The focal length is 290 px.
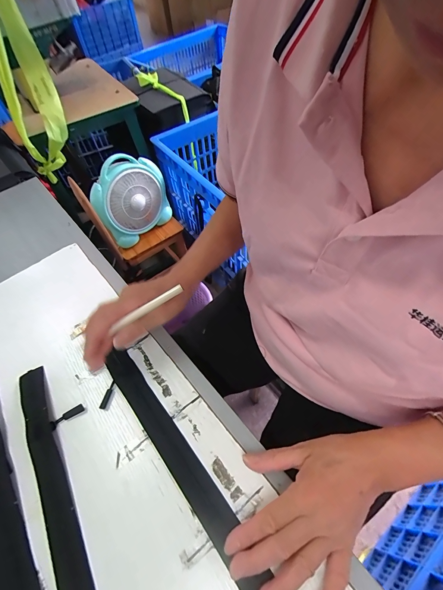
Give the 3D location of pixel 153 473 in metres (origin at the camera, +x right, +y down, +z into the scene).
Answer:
(-0.073, 0.192, 0.309)

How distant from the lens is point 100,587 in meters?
0.257

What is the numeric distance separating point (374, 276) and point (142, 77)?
1.226 m

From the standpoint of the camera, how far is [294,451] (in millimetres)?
298

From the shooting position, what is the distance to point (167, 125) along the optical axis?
100.7cm

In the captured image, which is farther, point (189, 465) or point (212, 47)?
point (212, 47)

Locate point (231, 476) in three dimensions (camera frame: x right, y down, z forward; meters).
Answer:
(0.011, 0.191, 0.302)

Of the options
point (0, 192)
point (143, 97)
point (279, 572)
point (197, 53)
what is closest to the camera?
point (279, 572)

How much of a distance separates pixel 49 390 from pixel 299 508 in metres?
0.313

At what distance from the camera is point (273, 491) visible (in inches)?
11.47

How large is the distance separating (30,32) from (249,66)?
81.3 cm

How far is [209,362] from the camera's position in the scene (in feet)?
1.682

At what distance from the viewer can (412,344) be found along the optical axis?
213mm

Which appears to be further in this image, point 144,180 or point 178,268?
point 144,180

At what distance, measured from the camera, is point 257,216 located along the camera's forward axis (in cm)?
28.0

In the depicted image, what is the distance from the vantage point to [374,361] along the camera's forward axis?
254 mm

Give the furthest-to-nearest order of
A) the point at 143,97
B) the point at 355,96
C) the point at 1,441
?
the point at 143,97 → the point at 1,441 → the point at 355,96

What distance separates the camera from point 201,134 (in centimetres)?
108.6

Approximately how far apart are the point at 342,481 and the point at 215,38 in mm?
2624

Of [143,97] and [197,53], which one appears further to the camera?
[197,53]

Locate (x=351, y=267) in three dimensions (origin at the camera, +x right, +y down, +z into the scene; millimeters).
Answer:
(102, -22, 225)

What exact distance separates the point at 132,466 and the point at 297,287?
10.27 inches

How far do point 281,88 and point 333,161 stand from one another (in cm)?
8.3
